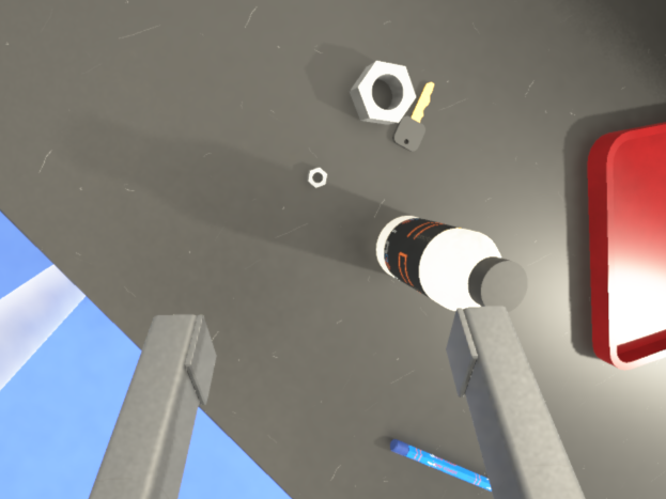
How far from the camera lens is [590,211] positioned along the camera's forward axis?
402 mm

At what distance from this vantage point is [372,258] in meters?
0.35

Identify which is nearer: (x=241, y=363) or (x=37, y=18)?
(x=37, y=18)

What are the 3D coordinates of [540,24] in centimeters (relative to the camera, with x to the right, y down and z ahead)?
(16.9, -18.3, 35.6)

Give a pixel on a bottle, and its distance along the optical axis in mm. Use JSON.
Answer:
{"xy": [450, 264], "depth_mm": 260}

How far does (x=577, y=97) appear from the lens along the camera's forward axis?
0.38m

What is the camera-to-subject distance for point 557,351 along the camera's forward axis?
42.4cm

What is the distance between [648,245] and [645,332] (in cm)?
9.2

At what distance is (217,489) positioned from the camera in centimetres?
116.6

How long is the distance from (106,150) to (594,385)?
1.600 feet

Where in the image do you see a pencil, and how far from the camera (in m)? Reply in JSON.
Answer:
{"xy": [438, 464], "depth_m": 0.397}

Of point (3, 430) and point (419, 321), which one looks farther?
point (3, 430)

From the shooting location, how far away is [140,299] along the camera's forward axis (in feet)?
1.01

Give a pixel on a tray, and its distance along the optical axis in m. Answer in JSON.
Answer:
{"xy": [634, 244], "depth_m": 0.423}

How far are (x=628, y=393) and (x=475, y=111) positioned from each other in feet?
1.13

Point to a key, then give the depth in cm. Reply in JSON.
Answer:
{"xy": [413, 123], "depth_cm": 33.8}

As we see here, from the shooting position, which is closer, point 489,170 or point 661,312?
point 489,170

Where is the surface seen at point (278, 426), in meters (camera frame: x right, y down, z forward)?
(-0.044, 0.144, 0.357)

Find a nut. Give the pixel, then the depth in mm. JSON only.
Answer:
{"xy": [322, 177], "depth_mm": 325}

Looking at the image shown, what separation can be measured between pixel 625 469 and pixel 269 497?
0.99m

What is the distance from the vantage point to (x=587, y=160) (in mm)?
394

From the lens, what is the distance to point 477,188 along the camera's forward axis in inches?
14.48
